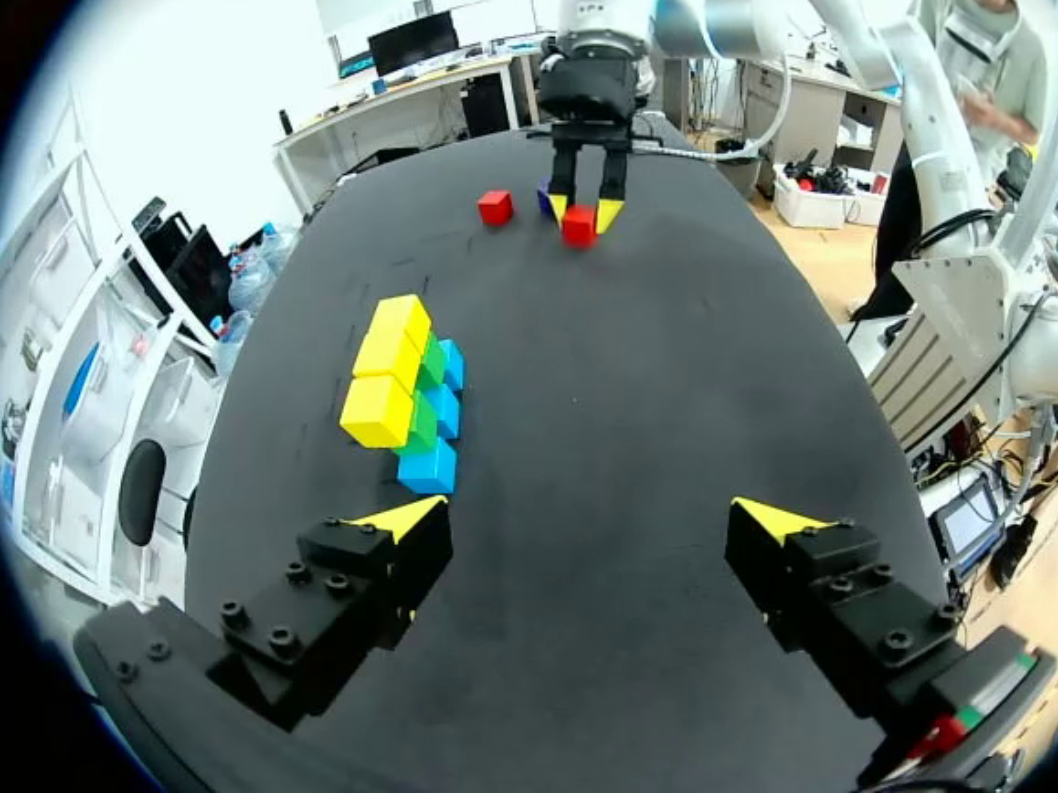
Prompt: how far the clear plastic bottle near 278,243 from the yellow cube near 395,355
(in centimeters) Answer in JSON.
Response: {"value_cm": 179.8}

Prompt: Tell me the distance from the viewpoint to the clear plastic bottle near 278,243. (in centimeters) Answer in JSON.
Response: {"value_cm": 129.5}

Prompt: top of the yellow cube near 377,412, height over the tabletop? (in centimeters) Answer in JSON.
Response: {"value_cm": 8.7}

